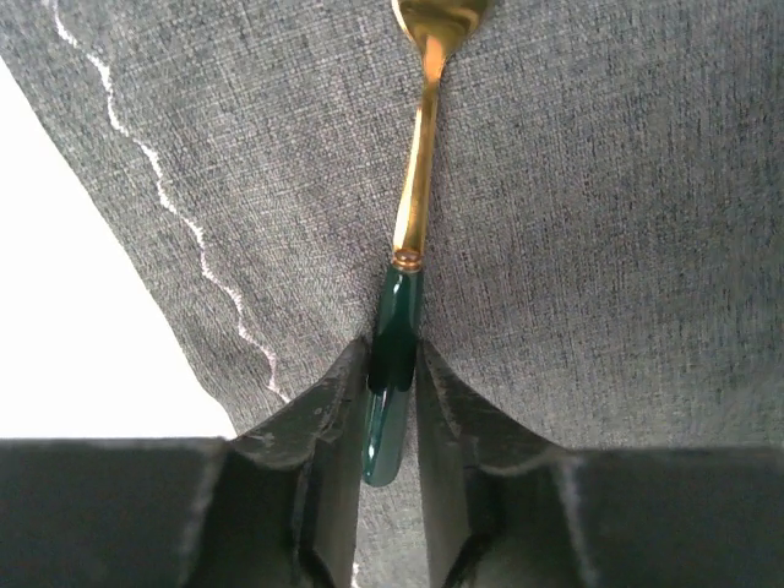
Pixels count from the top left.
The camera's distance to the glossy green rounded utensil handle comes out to 143mm.
